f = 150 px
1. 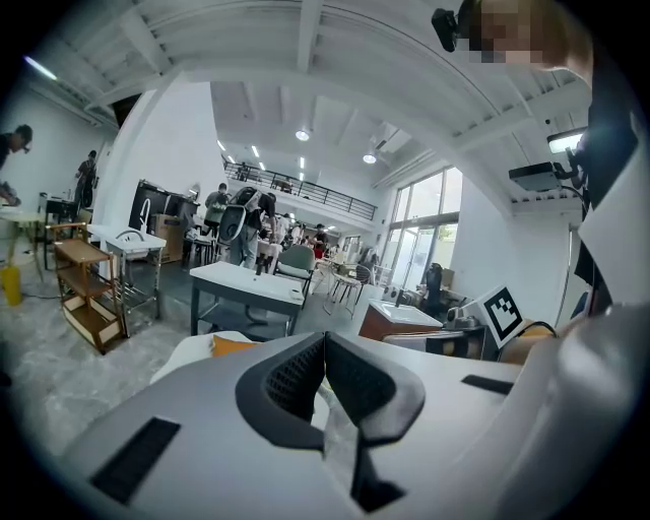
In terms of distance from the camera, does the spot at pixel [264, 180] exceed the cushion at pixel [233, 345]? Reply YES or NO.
YES.
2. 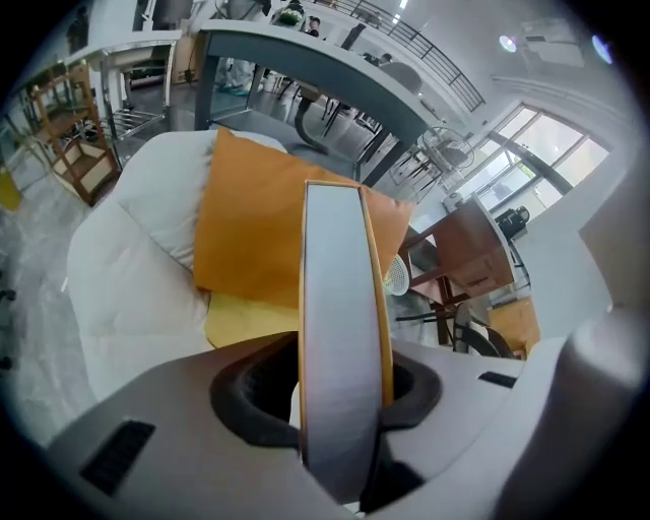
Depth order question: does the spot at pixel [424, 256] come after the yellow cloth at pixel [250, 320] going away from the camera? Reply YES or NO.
YES.
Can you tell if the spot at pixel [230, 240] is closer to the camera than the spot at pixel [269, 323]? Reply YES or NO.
YES.
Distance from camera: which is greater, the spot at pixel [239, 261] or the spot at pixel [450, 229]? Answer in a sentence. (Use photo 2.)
Comparing how far the spot at pixel [239, 261] and the spot at pixel [450, 229] are from the camera, the farther is the spot at pixel [450, 229].
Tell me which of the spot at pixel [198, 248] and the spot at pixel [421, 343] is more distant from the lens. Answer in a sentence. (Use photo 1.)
Comparing how far the spot at pixel [198, 248] and the spot at pixel [421, 343] are from the camera, the farther is the spot at pixel [198, 248].
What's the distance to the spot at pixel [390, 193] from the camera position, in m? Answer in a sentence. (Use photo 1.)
The depth at the spot at pixel [390, 193] is 6.4 meters.
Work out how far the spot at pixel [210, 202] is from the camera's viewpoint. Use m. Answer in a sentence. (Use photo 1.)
The spot at pixel [210, 202] has a depth from the camera of 2.8 meters.
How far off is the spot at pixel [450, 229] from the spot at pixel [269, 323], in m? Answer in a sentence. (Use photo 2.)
The straight-line distance between the spot at pixel [269, 323] and the spot at pixel [450, 229] is 1.1 meters.
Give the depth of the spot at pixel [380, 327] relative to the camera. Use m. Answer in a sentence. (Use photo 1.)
The distance between the camera and the spot at pixel [380, 327] comes out to 1.1 meters.
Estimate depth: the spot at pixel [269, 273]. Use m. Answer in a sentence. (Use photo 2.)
As far as I can tell, the spot at pixel [269, 273] is 0.3 meters from the camera.
